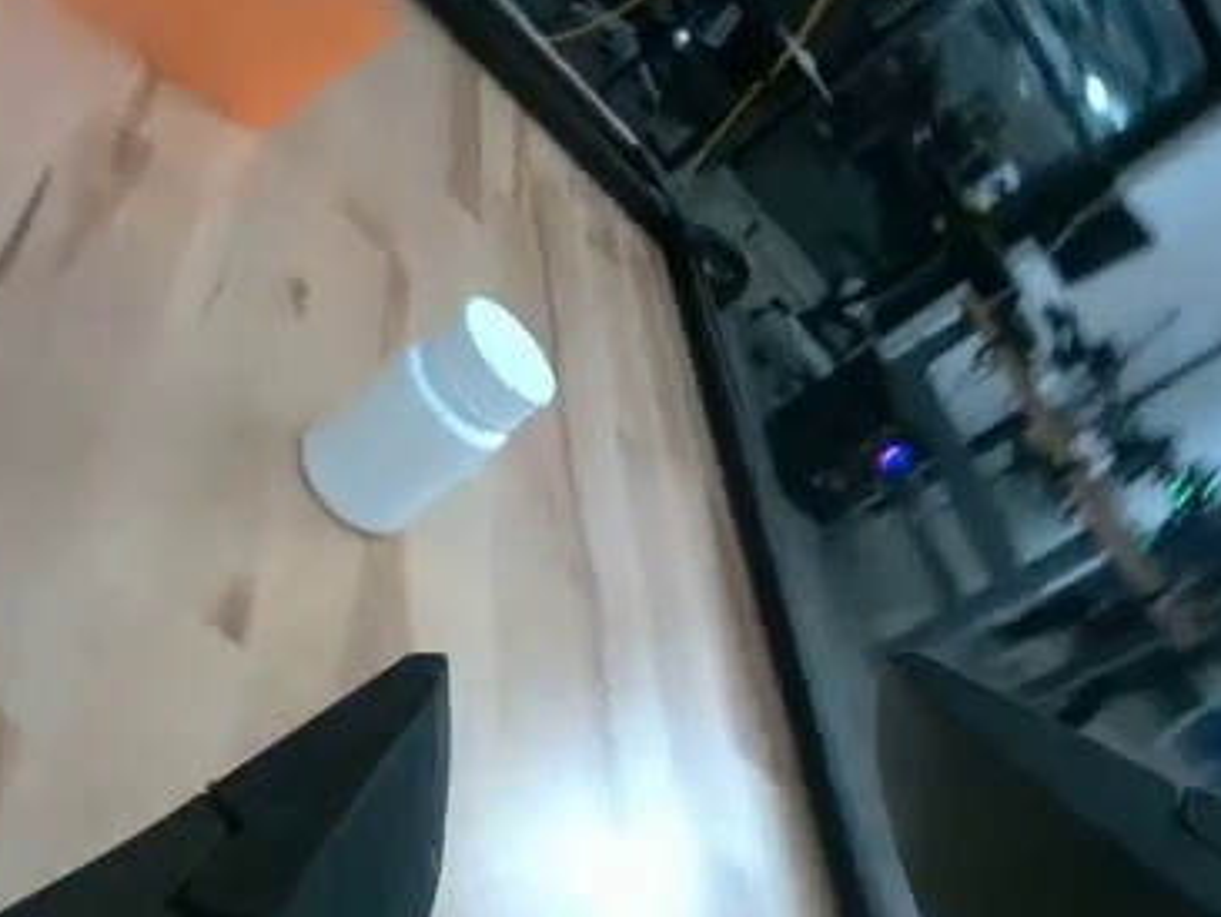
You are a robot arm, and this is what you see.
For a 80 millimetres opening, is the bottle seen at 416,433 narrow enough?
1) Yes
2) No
1
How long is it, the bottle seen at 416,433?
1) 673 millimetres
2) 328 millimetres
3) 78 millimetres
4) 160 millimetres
3
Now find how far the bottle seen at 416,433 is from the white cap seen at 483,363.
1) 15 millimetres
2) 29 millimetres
2
